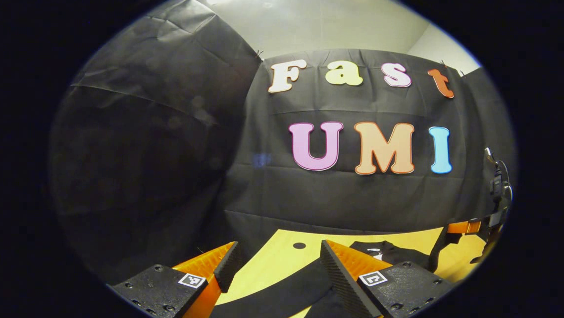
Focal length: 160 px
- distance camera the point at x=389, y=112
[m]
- 0.666 metres.
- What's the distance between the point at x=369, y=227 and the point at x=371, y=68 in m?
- 1.065 metres.
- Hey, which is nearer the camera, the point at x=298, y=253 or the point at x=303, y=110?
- The point at x=298, y=253.
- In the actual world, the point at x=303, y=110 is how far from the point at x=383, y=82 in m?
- 0.548 metres.
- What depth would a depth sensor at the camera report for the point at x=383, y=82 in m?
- 0.675 metres.
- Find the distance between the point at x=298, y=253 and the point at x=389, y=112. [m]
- 0.876 metres.
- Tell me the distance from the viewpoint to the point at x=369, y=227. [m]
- 0.669 metres.
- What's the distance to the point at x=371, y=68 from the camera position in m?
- 0.698 metres.
